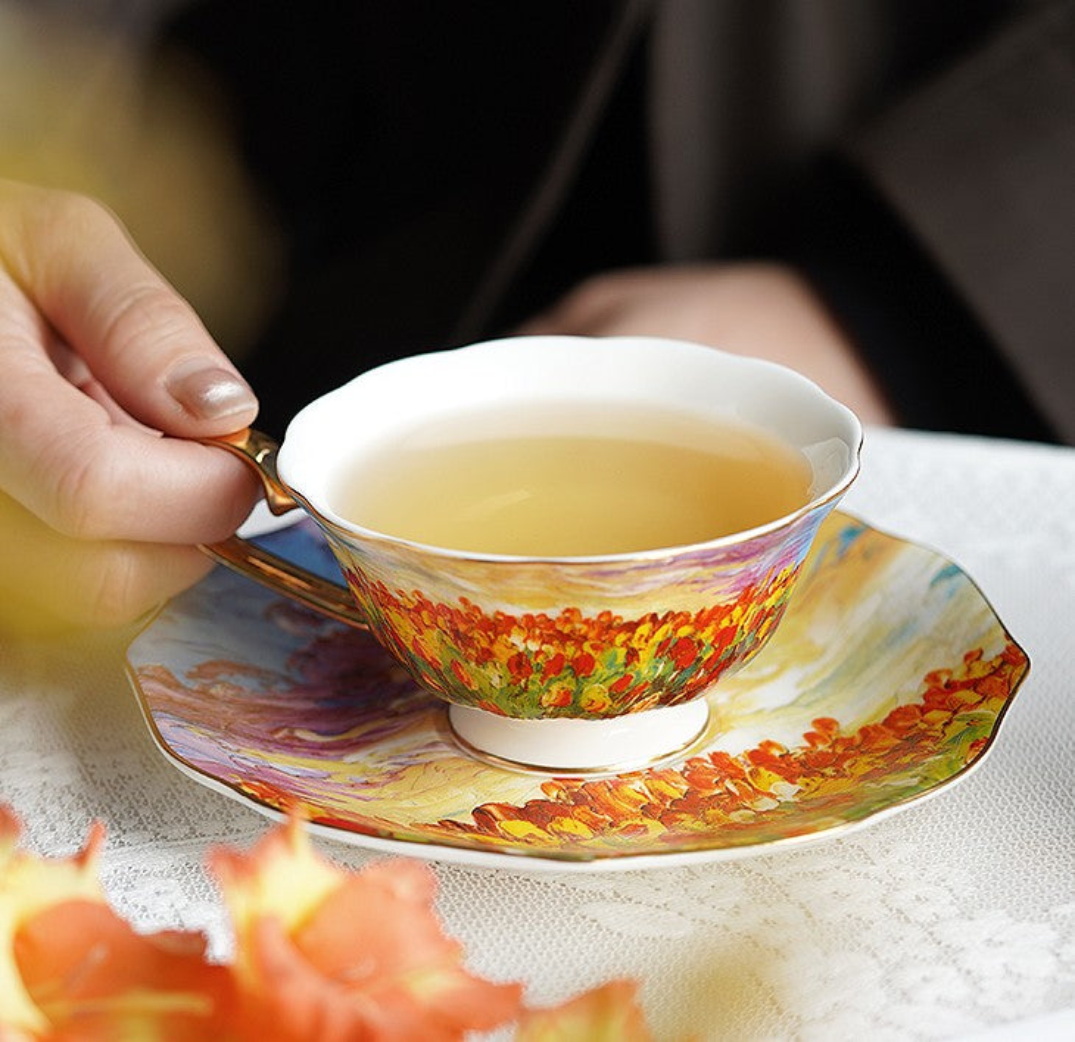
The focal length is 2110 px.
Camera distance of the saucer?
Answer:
around 35.7cm
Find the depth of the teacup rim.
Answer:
around 33.3cm
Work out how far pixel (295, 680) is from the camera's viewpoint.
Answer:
around 40.2cm
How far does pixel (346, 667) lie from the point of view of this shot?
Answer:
around 41.0cm
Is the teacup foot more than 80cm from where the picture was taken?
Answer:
no
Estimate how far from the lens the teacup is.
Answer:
around 34.4cm
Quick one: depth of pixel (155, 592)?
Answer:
around 40.8cm
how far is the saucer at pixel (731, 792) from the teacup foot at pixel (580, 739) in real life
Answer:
around 2.8cm
